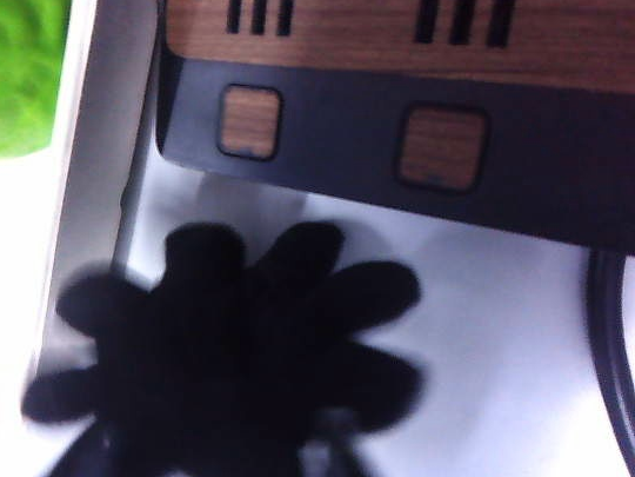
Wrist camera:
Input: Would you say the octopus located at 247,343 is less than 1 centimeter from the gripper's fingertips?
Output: Nope
